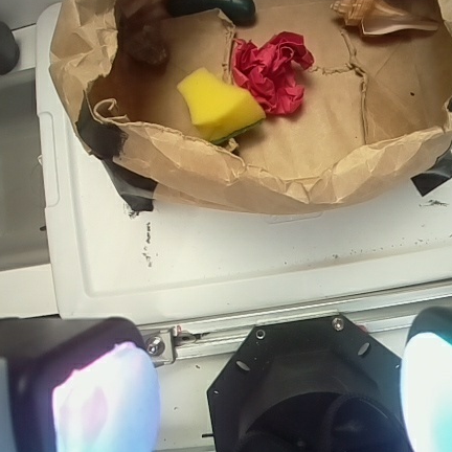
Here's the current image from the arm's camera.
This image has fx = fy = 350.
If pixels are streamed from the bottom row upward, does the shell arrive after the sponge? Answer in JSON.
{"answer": "yes"}
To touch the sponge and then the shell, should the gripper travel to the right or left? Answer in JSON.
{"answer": "right"}
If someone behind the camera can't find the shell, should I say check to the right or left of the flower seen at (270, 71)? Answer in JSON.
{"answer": "right"}
